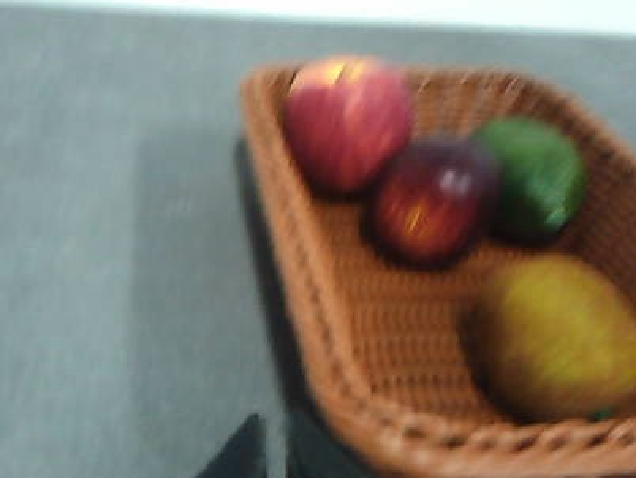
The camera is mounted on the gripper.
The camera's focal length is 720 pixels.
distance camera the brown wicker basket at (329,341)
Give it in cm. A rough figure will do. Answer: 22 cm.
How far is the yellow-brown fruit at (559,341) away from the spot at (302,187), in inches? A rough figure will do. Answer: 7 in.
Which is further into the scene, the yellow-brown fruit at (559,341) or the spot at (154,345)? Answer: The spot at (154,345).
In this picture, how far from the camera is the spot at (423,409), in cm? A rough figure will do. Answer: 28 cm.
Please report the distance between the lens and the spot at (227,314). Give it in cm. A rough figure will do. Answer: 32 cm.
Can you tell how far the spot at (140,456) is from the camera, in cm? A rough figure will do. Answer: 25 cm.
